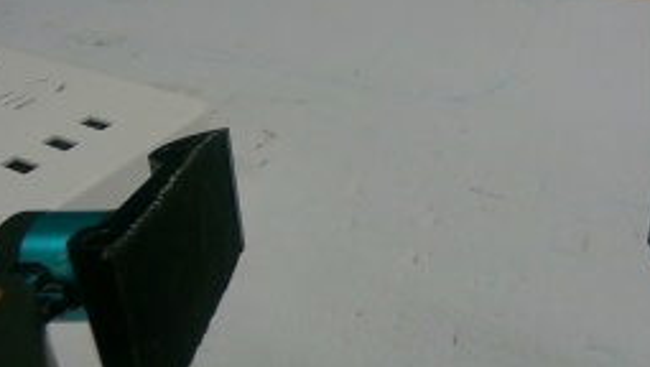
Input: If you measured from the camera, would the surface at 177,327 or the surface at 164,141 be closer?
Output: The surface at 177,327
Input: How far back from the lens is the surface at 381,174?
Output: 218 millimeters
Input: Depth estimate for the surface at 75,360, please.
Output: 157 millimeters
